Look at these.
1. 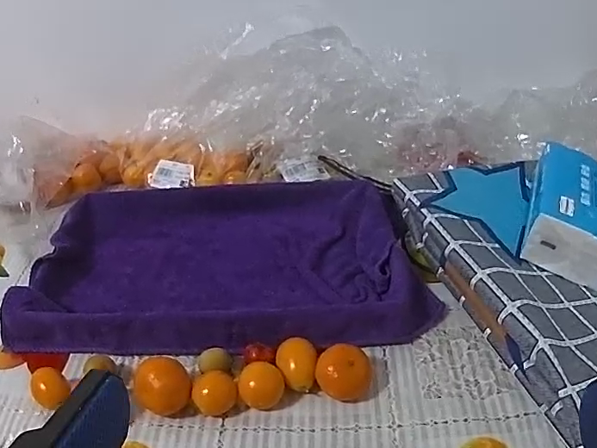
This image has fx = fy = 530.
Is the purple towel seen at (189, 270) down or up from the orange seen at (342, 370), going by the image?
up
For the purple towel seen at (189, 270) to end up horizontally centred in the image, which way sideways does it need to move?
right
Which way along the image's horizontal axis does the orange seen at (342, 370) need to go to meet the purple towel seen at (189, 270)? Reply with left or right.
left
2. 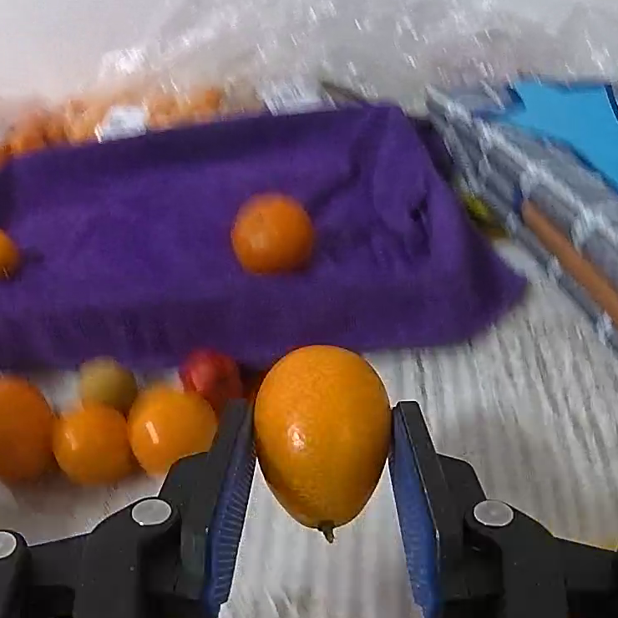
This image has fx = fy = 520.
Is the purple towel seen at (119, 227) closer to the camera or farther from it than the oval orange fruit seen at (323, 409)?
farther
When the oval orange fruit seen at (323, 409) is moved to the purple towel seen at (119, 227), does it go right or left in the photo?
left
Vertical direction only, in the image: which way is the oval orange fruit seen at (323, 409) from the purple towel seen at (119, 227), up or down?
down
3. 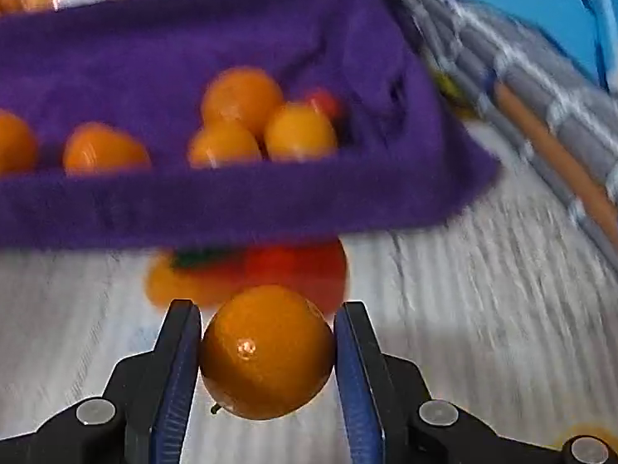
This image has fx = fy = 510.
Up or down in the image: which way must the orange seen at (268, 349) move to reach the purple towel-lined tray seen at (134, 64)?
up
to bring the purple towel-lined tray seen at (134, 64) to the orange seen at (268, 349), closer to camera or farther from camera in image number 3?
closer
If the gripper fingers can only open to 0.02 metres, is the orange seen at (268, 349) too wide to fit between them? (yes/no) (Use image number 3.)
yes
